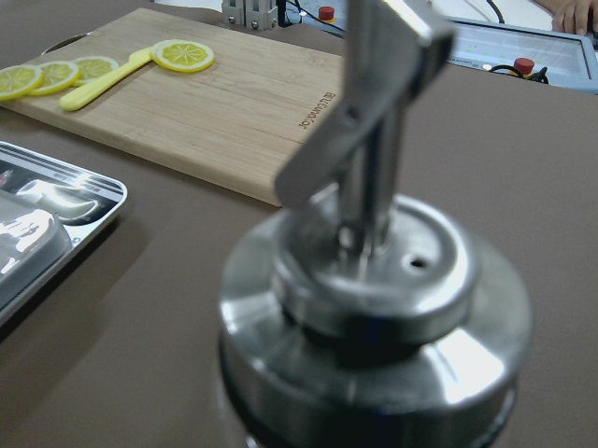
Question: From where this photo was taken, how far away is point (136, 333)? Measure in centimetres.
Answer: It's 25.1 cm away.

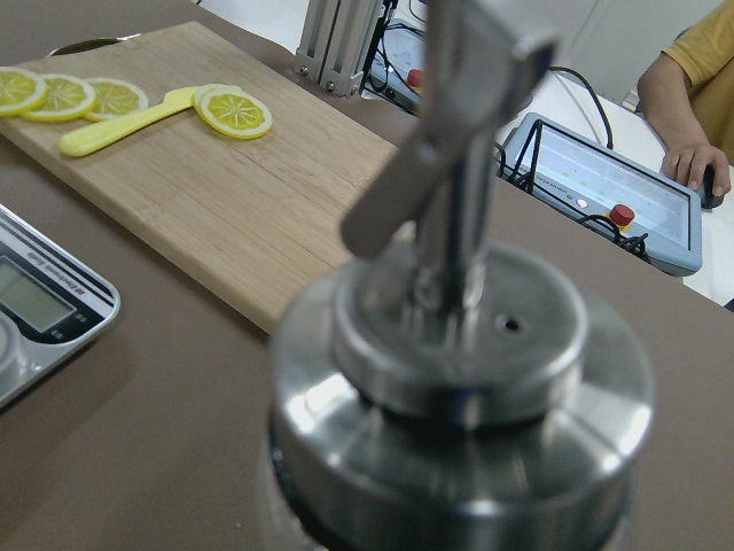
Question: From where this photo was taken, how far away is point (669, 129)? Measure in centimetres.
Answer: It's 101.0 cm away.

